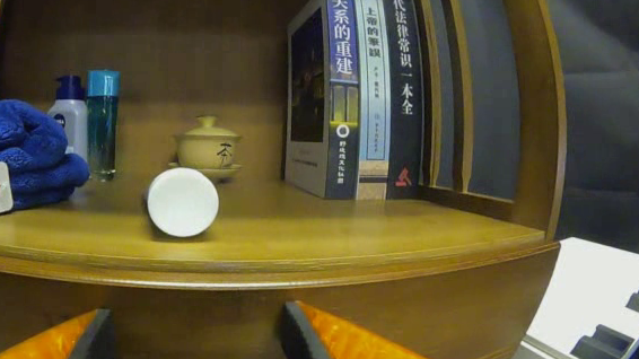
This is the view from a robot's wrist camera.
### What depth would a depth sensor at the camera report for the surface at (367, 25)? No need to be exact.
35cm

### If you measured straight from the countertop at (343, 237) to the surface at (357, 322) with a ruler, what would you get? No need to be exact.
6cm

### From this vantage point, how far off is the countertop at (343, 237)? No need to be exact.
22cm

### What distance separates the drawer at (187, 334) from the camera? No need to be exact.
15cm

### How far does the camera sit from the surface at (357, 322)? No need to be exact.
18cm

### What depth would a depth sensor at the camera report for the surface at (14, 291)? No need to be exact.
12cm

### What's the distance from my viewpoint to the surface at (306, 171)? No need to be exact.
41cm

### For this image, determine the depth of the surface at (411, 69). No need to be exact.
37cm

